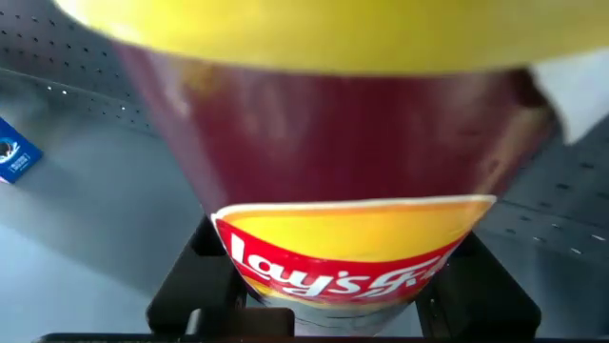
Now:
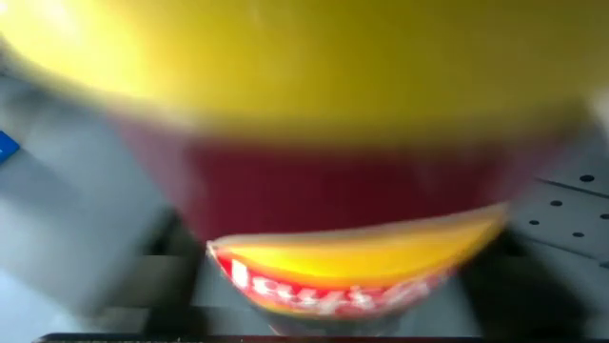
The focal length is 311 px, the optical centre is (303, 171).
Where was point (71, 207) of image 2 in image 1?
[85, 202]
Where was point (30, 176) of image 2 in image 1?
[51, 179]
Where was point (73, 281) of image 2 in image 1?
[91, 254]
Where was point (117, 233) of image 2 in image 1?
[122, 220]
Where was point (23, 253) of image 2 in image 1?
[51, 236]
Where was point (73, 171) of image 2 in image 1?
[85, 174]
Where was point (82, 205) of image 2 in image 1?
[93, 200]
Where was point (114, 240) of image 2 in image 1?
[120, 225]
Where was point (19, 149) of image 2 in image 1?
[42, 157]
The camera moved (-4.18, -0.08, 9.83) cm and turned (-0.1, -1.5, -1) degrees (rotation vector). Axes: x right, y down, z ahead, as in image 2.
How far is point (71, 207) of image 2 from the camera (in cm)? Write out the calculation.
Match in image 1: (85, 202)
Lens distortion: small
With the camera's turn undone = (85, 202) rotated by (0.1, 1.5, 1) degrees = (96, 197)
Shift in x = 96 - 71 = 25 px
Pixels from centre = 96 - 303 = -207 px
Depth = (focal length × move right - pixels from centre × move ahead) / shift = (311 × (-4.18) - (-207) × 9.83) / 25 = (-1299.98 - (-2034.81)) / 25 = 734.83 / 25 = 29.4 cm
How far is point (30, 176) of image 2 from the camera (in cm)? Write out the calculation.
Match in image 1: (51, 179)
Lens distortion: small
With the camera's turn undone = (51, 179) rotated by (0.1, 1.5, 1) degrees = (64, 174)
Shift in x = 64 - 30 = 34 px
Pixels from centre = 64 - 303 = -239 px
Depth = (focal length × move right - pixels from centre × move ahead) / shift = (311 × (-4.18) - (-239) × 9.83) / 34 = (-1299.98 - (-2349.37)) / 34 = 1049.39 / 34 = 30.9 cm
